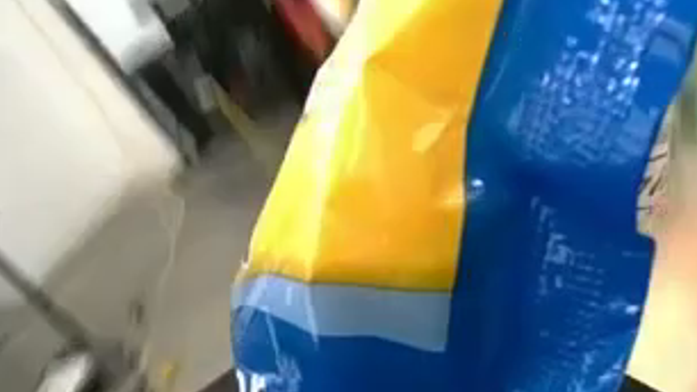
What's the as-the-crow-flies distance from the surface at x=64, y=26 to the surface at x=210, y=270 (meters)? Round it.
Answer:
Roughly 1.88m in a straight line.
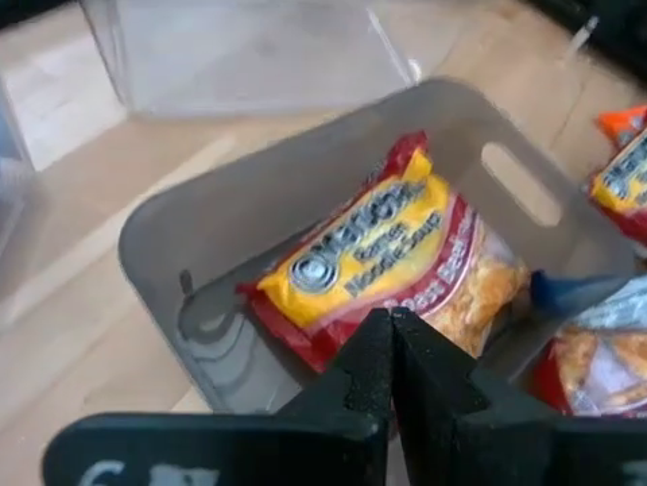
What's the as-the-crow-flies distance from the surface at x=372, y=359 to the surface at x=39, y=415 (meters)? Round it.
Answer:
Roughly 0.19m in a straight line.
